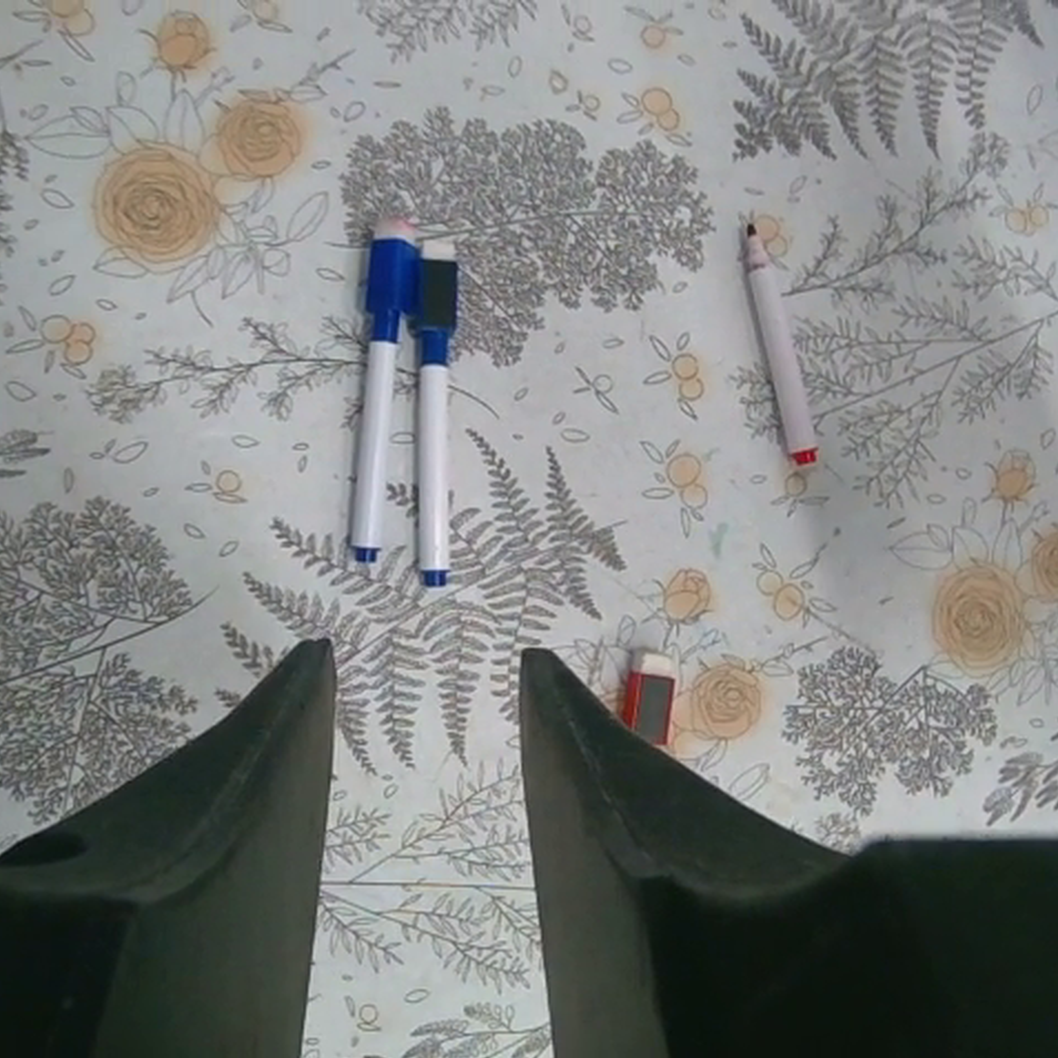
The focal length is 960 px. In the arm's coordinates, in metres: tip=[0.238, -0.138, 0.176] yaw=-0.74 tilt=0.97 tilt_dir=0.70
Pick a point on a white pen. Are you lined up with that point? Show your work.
White pen: at (438, 278)
Where the gripper would land if it went straight down: (348, 640)
Gap right in the image ≈ 0.027 m
Gap up in the image ≈ 0.118 m
Image right, in the arm's axes = (cos(yaw), sin(yaw)) = (cos(-0.74), sin(-0.74)) = (0.738, -0.674)
Image up, in the arm's axes = (-sin(yaw), cos(yaw)) = (0.674, 0.738)
Move = gap right · image right + gap up · image up = 0.027 · (0.738, -0.674) + 0.118 · (0.674, 0.738) = (0.099, 0.069) m
Goal = tip + move = (0.238, -0.138) + (0.099, 0.069) = (0.337, -0.069) m
Distance to move = √(0.099² + 0.069²) = 0.121 m
Lined up (within 0.02 m)? 0.121 ≥ 0.02, so no
